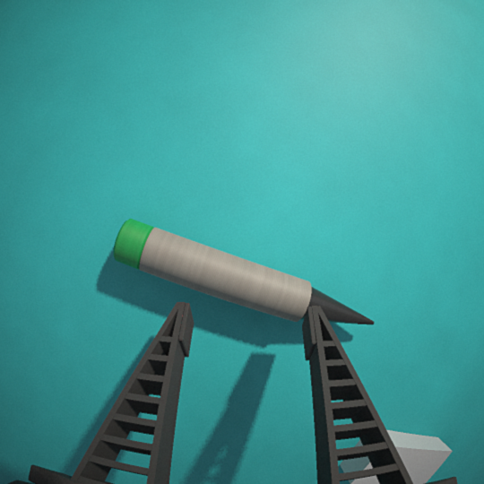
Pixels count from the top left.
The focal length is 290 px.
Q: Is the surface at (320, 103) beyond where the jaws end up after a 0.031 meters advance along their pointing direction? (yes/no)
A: Yes
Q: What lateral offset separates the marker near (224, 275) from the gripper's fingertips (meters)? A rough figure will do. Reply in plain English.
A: About 0.01 meters to the left, I think.
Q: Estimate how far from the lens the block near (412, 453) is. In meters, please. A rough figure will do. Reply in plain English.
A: Looks like 0.13 meters.
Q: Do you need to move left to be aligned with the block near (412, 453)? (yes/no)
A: No
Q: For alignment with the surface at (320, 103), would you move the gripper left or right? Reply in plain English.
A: The answer is right.
